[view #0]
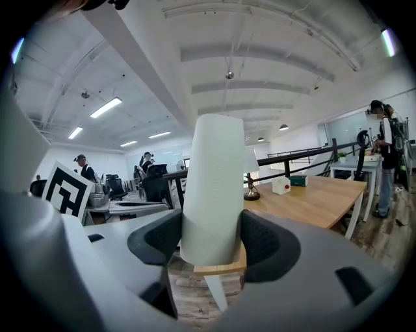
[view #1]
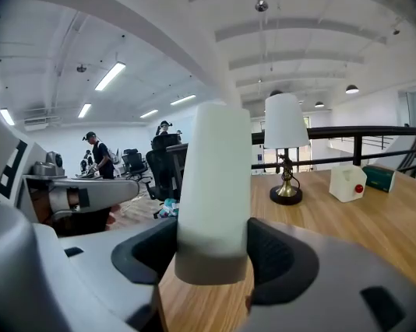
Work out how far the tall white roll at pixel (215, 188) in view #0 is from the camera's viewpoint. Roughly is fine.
9cm

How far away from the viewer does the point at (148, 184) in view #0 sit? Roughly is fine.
121cm

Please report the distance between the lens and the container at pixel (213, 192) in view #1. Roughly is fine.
9cm

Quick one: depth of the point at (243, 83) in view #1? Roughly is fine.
455cm

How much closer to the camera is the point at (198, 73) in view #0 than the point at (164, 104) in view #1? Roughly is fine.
339cm

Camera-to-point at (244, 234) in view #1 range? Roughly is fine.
8cm

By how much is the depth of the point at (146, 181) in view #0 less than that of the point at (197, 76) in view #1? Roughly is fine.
65cm

